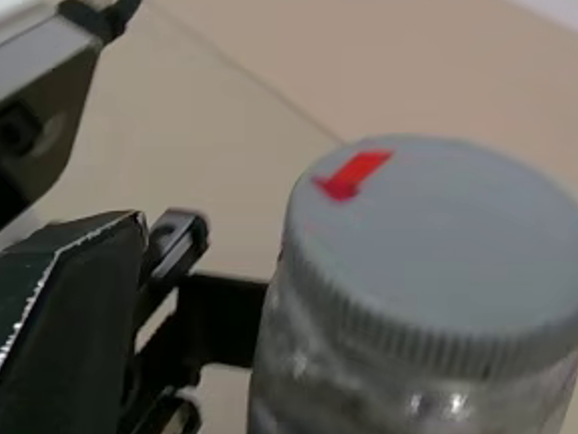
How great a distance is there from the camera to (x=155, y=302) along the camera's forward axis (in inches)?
7.05

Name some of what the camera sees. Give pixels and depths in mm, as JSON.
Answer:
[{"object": "grey ribbed lid", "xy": [446, 240], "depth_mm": 124}]

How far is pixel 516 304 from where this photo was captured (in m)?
0.115

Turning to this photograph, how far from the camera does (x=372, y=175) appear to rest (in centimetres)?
13.5

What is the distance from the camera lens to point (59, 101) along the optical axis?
6.14 inches

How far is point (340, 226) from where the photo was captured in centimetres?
12.5

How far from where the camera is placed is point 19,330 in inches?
2.68

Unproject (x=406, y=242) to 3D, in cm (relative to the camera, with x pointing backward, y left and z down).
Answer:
(-12.3, -1.8, 0.4)

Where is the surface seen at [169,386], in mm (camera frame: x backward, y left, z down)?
(-192, 28, 40)

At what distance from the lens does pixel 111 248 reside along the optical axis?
0.090m

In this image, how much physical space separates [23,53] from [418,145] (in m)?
0.074

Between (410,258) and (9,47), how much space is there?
0.081 m

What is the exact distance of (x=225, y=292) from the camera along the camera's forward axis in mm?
196
